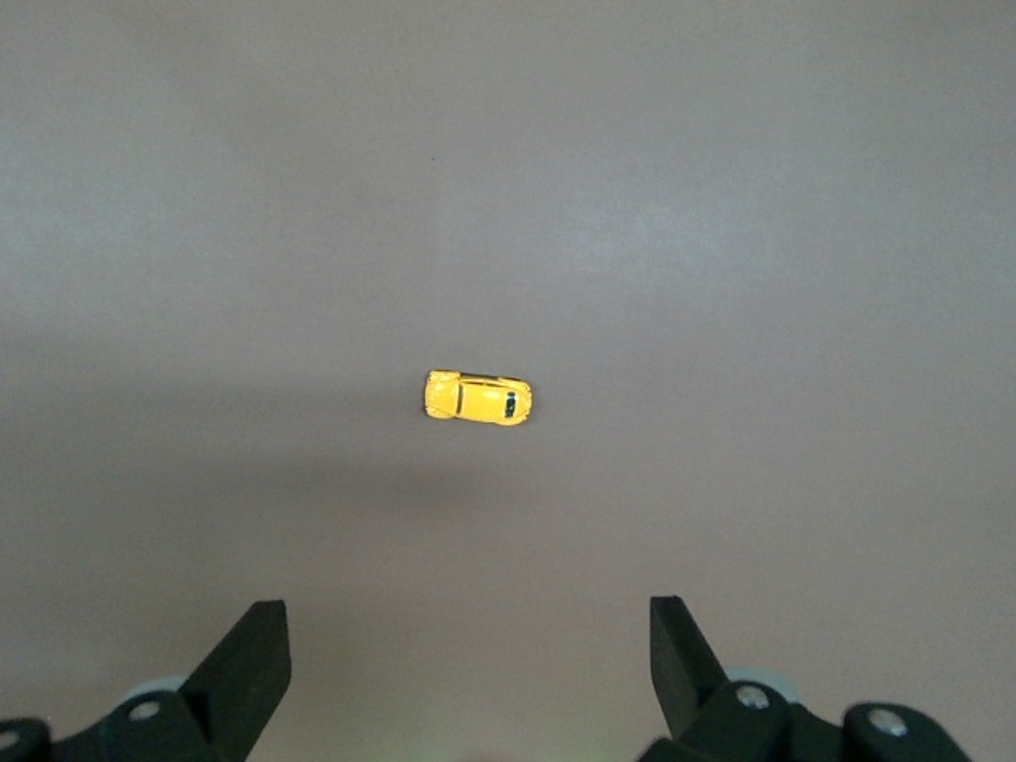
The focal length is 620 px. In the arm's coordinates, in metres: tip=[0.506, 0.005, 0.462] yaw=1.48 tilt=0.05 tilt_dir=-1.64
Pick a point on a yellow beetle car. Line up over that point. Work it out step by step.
Yellow beetle car: pixel (499, 400)
Spot straight below the gripper: (518, 392)
Gap right in the image ≈ -0.017 m
Gap up in the image ≈ -0.007 m
Image right, in the arm's axes = (cos(yaw), sin(yaw)) = (cos(1.48), sin(1.48)) = (0.091, 0.996)
Image up, in the arm's axes = (-sin(yaw), cos(yaw)) = (-0.996, 0.091)
Move = gap right × image right + gap up × image up = -0.017 × (0.091, 0.996) + (-0.007) × (-0.996, 0.091) = (0.005, -0.018) m
Goal = tip + move = (0.506, 0.005) + (0.005, -0.018) = (0.511, -0.013) m
Length of the move = √(0.005² + (-0.018)²) = 0.019 m
Lined up before moving (within 0.02 m)? 0.019 < 0.02, so yes
